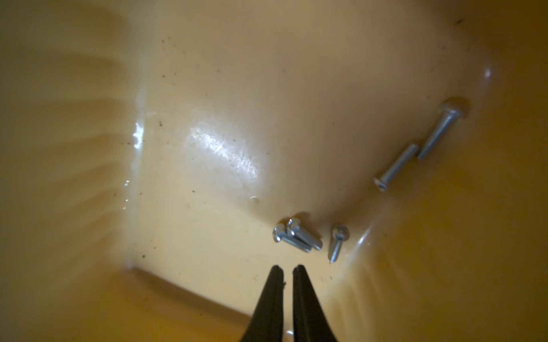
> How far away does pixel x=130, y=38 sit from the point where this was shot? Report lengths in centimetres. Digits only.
7.9
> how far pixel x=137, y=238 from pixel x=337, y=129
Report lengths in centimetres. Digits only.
13.8
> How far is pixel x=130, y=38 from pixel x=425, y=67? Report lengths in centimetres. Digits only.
12.0
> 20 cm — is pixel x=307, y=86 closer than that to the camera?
yes
